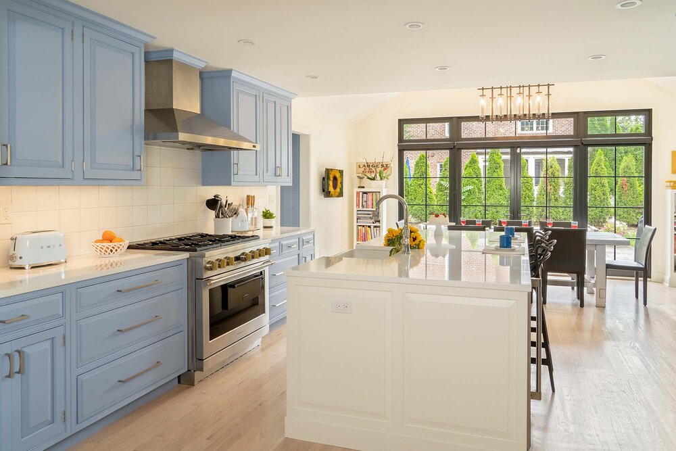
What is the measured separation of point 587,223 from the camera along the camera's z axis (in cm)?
779

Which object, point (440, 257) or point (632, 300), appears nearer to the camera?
point (440, 257)

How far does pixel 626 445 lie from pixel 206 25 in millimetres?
3358

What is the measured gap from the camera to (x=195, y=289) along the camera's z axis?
3.54 metres

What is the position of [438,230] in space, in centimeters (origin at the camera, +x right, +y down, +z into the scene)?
(87, 5, 450)

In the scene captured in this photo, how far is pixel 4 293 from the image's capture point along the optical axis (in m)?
2.22

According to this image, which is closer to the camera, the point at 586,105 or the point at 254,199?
the point at 254,199

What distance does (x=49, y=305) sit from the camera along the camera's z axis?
246 cm

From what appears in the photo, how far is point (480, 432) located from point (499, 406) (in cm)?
16

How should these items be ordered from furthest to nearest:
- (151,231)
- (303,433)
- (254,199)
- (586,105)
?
1. (586,105)
2. (254,199)
3. (151,231)
4. (303,433)

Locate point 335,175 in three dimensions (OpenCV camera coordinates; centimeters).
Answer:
(-4, -78, 811)

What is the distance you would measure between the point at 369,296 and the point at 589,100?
6566 millimetres

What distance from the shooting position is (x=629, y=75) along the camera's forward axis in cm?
461

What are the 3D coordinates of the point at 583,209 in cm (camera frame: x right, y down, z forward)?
(371, -23, 780)

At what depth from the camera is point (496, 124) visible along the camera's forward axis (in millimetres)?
8227

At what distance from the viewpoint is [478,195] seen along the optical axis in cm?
836

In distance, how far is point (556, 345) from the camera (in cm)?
436

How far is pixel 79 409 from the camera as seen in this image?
265 centimetres

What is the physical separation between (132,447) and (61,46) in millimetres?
2177

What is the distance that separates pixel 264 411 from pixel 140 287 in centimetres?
104

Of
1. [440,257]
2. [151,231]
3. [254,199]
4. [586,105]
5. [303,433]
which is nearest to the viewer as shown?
[303,433]

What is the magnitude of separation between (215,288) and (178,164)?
126 cm

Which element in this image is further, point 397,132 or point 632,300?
point 397,132
